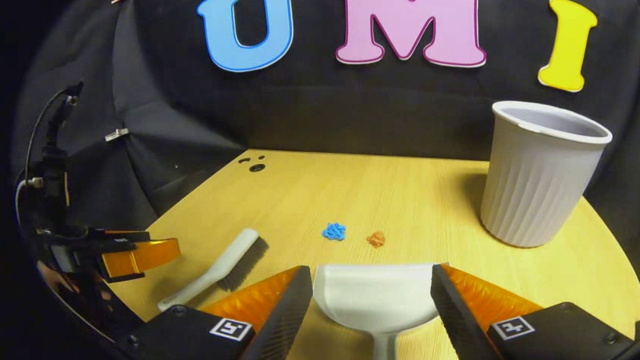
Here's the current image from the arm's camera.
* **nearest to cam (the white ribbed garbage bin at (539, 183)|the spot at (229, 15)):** the white ribbed garbage bin at (539, 183)
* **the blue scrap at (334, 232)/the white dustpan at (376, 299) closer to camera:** the white dustpan
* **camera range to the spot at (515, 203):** 11.7 inches
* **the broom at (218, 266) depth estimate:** 13.5 inches
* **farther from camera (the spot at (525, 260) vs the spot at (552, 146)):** the spot at (525, 260)
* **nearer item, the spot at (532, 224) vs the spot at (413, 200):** the spot at (532, 224)
